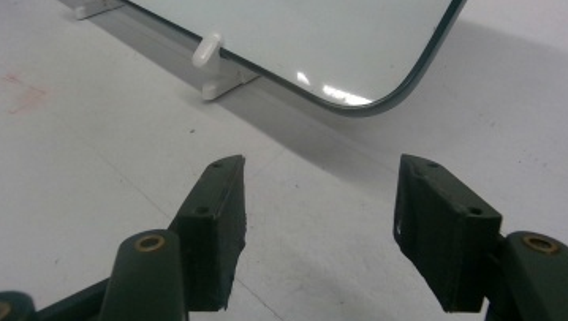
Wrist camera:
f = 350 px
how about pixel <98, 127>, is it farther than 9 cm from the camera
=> yes
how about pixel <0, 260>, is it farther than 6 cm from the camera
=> yes
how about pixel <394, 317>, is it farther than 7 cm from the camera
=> yes
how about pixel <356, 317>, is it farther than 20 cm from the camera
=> no
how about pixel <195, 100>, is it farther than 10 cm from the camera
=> yes
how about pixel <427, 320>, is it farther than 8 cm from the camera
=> yes
